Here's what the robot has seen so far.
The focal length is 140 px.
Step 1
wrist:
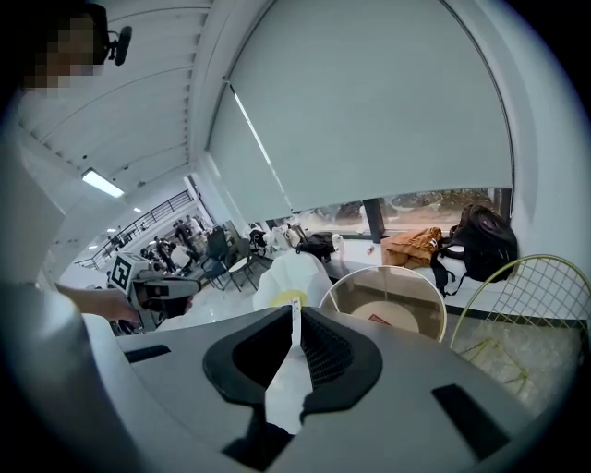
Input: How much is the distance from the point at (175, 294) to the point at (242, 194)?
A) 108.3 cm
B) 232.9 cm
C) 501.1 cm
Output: B)
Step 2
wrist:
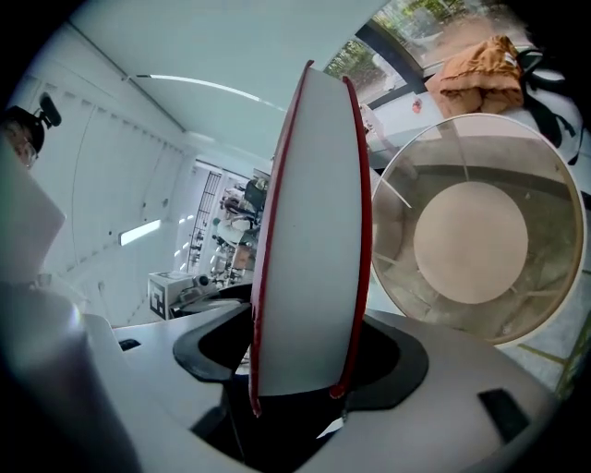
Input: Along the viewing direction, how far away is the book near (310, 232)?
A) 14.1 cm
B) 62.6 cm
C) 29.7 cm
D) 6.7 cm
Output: D)
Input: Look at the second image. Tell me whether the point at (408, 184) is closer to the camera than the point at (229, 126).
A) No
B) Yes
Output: B)
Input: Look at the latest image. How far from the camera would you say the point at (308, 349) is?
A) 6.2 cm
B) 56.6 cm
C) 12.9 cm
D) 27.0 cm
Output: A)
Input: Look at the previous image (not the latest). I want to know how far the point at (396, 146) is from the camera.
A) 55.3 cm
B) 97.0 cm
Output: A)
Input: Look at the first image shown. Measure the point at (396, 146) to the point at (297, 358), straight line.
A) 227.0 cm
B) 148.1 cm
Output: B)
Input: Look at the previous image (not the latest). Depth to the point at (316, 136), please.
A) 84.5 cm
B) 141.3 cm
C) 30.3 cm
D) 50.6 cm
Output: A)
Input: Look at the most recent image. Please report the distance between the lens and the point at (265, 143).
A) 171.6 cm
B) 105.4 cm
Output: A)
